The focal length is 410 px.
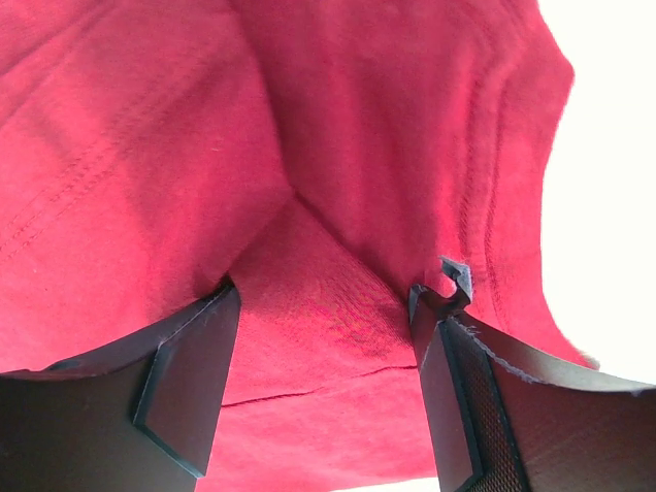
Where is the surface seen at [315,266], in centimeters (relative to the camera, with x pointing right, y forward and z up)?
(-0.5, 14.3, -0.7)

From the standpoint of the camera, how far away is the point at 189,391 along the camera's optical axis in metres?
0.100

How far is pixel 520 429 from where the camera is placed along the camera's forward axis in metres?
0.065

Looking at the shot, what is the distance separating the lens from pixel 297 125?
123 mm

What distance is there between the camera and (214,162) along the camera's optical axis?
12.6cm

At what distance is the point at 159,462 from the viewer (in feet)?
0.275

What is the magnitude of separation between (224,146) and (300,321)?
0.068 meters

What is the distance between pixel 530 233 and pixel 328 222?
2.81 inches

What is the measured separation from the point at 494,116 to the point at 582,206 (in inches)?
1.79

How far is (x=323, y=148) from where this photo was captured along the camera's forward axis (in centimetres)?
12.6

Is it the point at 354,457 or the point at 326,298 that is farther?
the point at 354,457

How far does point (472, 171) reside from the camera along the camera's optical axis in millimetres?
127

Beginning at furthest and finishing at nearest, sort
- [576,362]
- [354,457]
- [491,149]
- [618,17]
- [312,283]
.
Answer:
[354,457] > [576,362] > [312,283] > [491,149] > [618,17]

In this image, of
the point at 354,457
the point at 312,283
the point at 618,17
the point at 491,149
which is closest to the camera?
the point at 618,17

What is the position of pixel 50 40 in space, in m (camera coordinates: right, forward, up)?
(-0.073, 0.106, 0.054)

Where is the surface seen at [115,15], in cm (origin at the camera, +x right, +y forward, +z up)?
(-5.5, 10.4, 6.0)

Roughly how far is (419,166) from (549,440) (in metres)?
0.087

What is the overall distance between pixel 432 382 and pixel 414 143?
7.2 centimetres

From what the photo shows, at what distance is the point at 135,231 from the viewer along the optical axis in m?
0.134

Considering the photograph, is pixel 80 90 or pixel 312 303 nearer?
pixel 80 90

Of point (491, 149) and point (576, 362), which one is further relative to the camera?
point (576, 362)

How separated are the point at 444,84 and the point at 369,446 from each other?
166 millimetres

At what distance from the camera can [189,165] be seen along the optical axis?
0.125m
